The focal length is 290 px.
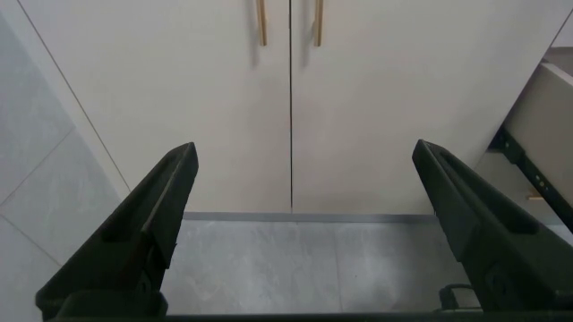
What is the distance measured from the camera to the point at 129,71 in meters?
0.505

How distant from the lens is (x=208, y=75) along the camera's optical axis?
51.0 centimetres

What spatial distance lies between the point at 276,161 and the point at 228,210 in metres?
0.223

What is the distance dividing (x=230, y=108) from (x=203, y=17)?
0.166 meters

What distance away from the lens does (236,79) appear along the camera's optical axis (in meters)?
0.514

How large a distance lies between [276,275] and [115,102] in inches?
22.50

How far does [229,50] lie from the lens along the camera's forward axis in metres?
0.478

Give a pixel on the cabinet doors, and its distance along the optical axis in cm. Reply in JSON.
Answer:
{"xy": [290, 98], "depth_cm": 54.4}

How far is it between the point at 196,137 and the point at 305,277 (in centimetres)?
47.1

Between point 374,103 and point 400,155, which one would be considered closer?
point 374,103

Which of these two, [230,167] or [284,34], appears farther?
[230,167]

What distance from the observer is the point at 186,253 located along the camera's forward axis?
0.840 meters

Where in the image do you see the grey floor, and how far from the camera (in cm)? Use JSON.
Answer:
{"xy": [295, 259], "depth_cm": 82.3}

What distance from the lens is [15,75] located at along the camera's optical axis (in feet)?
1.526

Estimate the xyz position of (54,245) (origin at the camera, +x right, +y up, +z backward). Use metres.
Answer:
(-0.447, -0.154, -0.553)

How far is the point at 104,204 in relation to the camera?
26.99 inches

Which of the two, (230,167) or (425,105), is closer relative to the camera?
(425,105)

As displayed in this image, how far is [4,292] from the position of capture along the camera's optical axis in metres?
0.465

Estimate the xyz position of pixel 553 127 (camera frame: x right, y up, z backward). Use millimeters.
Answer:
(437, 63, -468)
